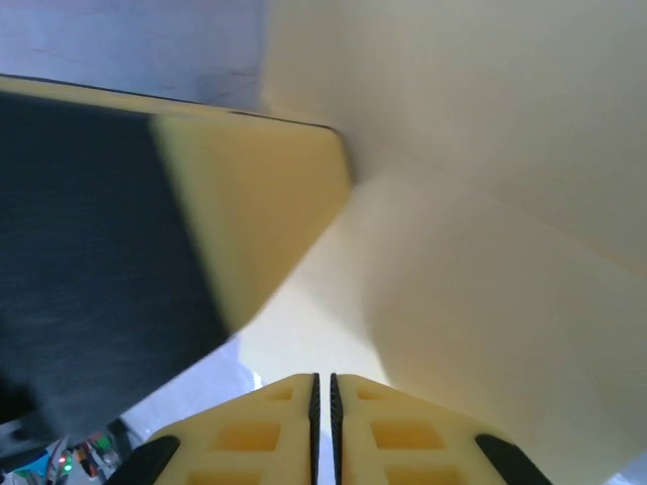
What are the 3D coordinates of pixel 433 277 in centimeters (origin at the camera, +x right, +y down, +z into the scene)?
(2.4, 0.7, 8.4)

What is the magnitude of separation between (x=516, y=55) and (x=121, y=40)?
113 mm

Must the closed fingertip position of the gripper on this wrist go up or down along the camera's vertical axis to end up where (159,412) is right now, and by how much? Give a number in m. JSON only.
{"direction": "down", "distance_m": 0.065}

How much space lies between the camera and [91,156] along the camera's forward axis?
4.9 centimetres

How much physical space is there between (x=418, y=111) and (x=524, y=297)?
40mm

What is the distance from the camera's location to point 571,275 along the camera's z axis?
67 millimetres

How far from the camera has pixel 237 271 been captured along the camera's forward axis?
0.199 feet

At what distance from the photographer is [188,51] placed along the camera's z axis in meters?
0.104

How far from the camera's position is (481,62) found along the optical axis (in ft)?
0.208

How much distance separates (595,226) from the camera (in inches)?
2.45

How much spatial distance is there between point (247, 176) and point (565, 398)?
0.073 metres

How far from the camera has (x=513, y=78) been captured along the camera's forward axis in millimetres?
62

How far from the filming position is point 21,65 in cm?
17.0

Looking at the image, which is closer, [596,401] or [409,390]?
[596,401]

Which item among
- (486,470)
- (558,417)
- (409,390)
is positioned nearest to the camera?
(486,470)

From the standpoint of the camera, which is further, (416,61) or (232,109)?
(232,109)

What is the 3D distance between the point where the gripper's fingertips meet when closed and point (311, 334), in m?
0.026

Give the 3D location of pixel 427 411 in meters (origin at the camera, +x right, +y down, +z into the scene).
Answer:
(0.019, 0.030, 0.070)

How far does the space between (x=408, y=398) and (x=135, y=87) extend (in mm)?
119

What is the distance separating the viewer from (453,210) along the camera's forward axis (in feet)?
0.249

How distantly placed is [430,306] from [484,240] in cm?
2.1

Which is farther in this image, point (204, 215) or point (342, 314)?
point (342, 314)

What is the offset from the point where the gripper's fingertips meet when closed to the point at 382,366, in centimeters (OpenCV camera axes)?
(1.5, -0.3, 1.1)

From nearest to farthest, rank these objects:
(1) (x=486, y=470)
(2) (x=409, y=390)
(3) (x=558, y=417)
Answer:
1. (1) (x=486, y=470)
2. (3) (x=558, y=417)
3. (2) (x=409, y=390)

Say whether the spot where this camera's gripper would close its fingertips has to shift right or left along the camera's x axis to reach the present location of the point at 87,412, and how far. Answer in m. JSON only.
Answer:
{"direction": "left", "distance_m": 0.038}

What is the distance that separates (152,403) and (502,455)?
228 mm

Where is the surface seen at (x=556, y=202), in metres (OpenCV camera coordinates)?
(0.039, -0.007, 0.064)
